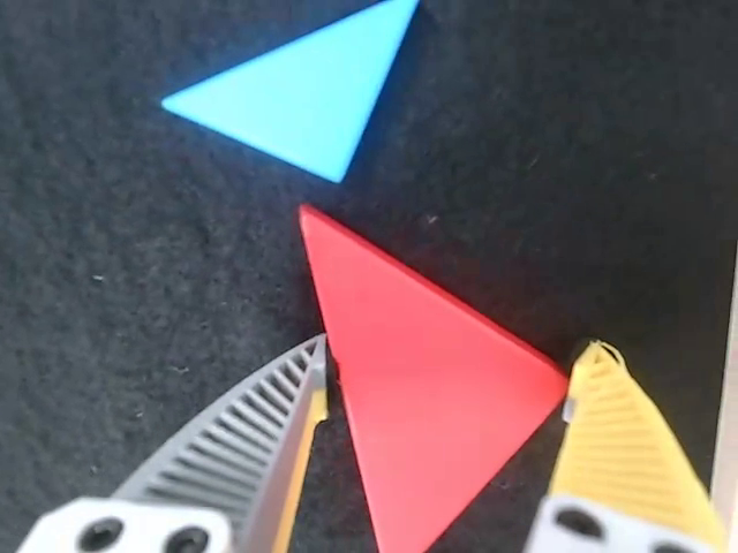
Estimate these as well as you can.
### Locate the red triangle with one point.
column 427, row 403

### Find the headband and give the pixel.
I don't see the headband anywhere in the frame.

